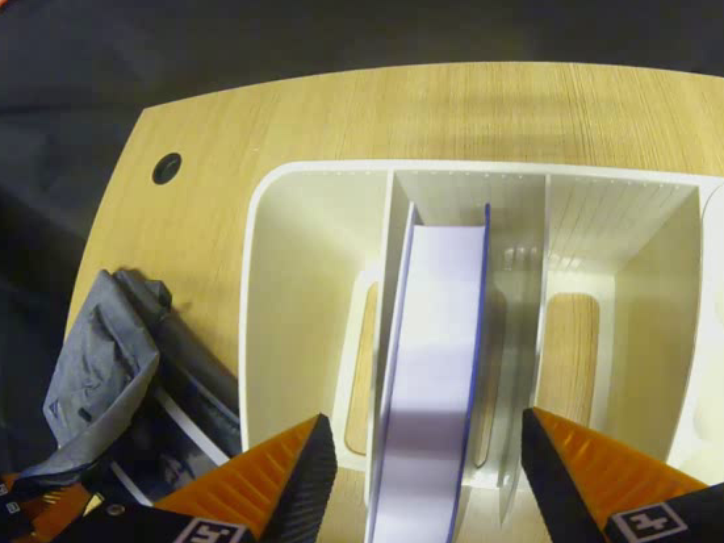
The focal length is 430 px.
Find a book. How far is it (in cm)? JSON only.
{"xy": [427, 384], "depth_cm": 13.2}
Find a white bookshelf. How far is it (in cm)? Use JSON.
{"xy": [302, 292], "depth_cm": 30.8}
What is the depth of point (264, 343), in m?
0.265
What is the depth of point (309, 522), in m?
0.099
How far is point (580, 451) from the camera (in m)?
0.106
